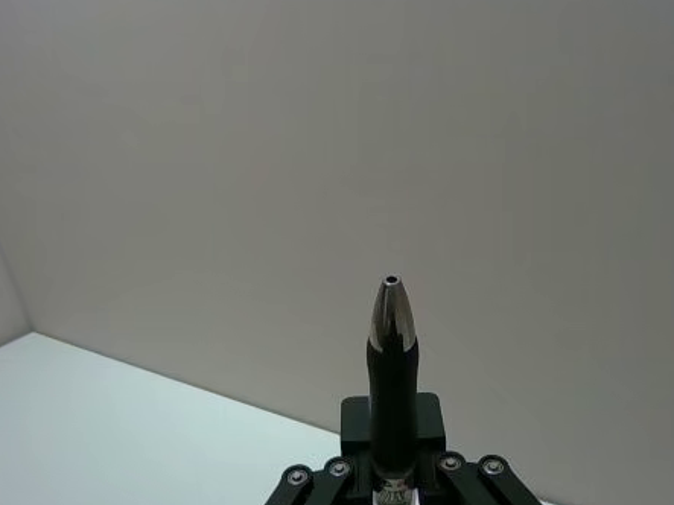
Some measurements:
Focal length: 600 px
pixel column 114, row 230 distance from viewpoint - 61.4 centimeters
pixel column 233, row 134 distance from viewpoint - 45.3 centimeters
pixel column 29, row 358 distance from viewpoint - 75.4 centimeters
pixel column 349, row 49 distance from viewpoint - 35.8 centimeters
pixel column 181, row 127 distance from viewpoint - 48.5 centimeters
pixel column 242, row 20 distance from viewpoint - 40.2 centimeters
